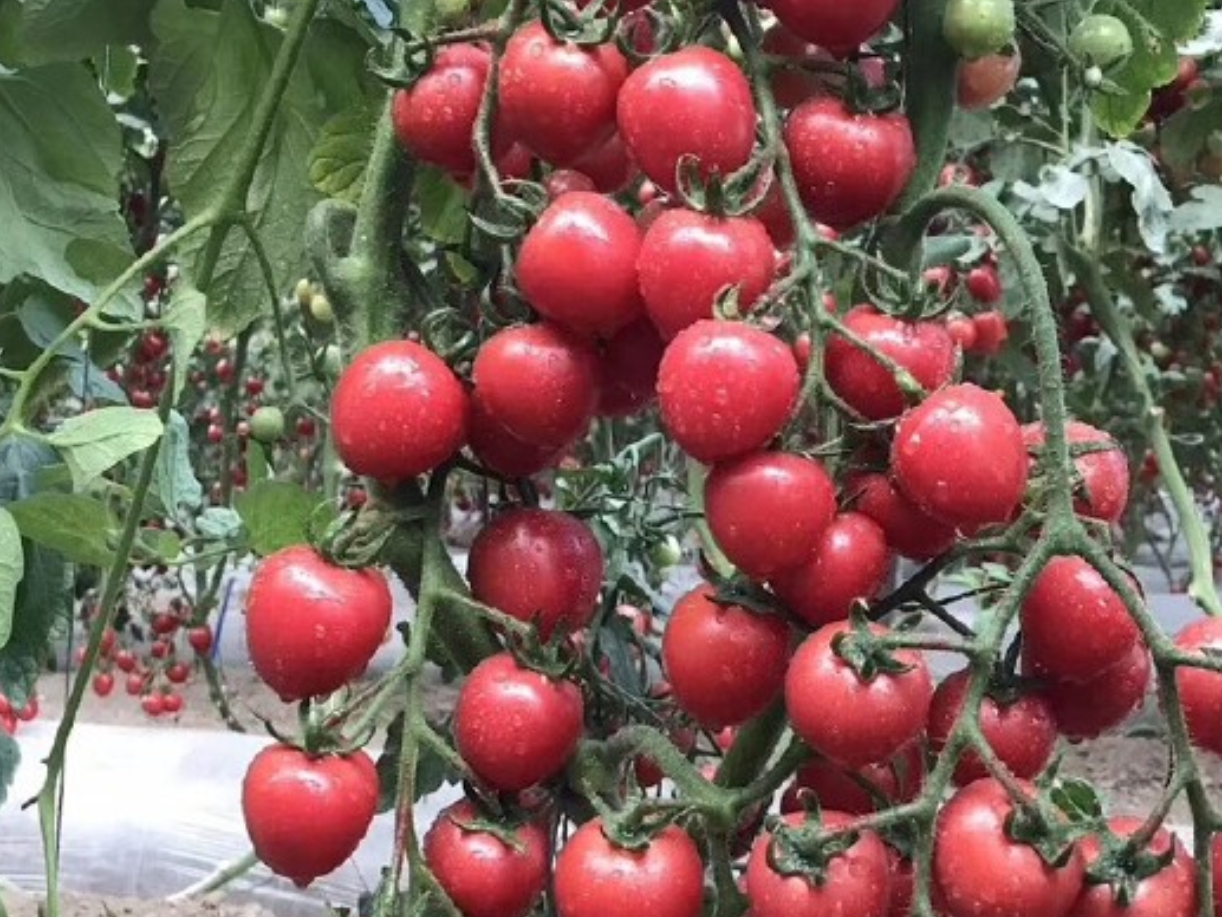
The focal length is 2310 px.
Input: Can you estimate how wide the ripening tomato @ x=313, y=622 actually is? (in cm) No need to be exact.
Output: The ripening tomato @ x=313, y=622: about 3 cm.
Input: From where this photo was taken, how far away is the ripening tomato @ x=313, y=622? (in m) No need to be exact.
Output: Somewhere near 0.53 m.
